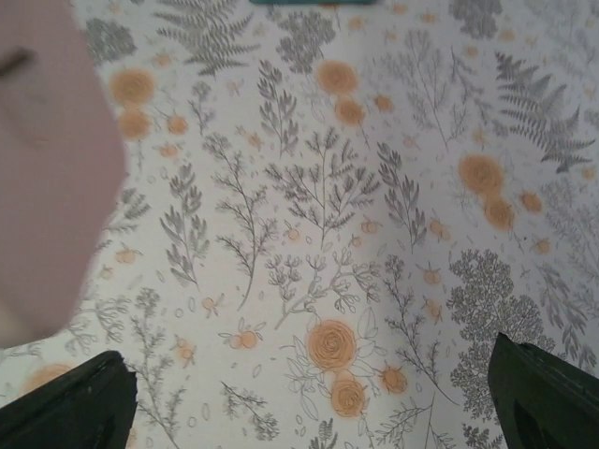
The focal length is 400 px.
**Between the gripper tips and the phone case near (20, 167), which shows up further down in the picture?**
In the picture, the gripper tips appear further down.

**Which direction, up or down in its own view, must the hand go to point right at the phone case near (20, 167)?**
Up, as the camera sees it.

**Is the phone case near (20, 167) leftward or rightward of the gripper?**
For the phone case near (20, 167), it's left.

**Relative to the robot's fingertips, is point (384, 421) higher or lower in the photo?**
Point (384, 421) is lower in the photo.

